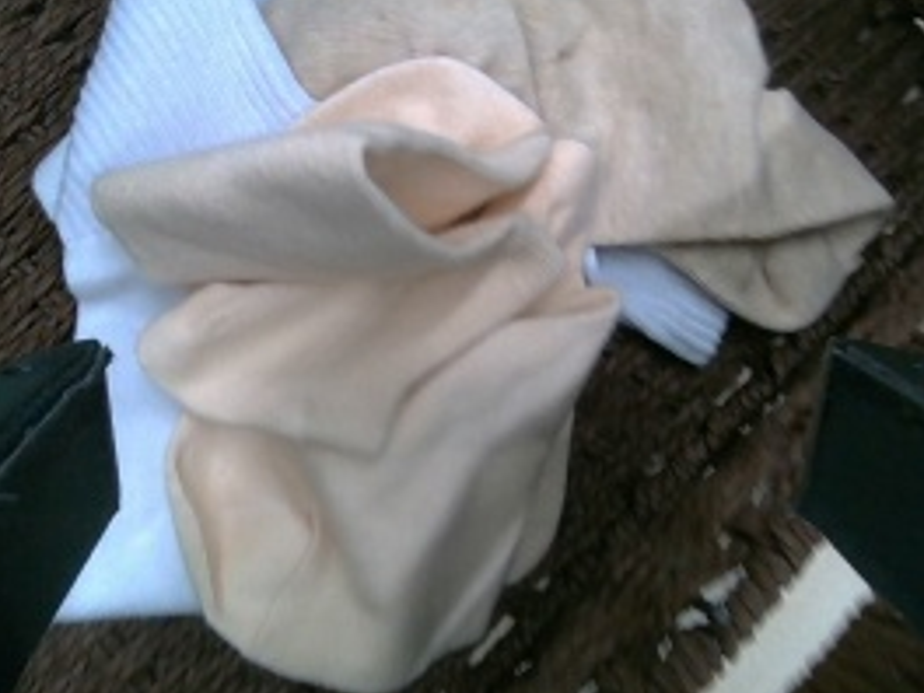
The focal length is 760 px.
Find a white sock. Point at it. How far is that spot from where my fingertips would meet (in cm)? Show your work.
Where the fingertips would meet: at (450, 369), depth ~ 11.4 cm
White sock: at (670, 309), depth ~ 20.3 cm
Forward = object depth - fingertip depth = 20.3 - 11.4 = 8.9 cm
Right of the fingertips ~ 6.7 cm
Down from the fingertips ~ -1.0 cm
Total distance = sqrt(forward**2 + right**2 + down**2) = sqrt(8.9**2 + 6.7**2 + (-1.0)**2) = 11.2 cm
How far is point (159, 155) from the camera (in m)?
0.180
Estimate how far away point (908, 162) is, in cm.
22.8
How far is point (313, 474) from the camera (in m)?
0.167
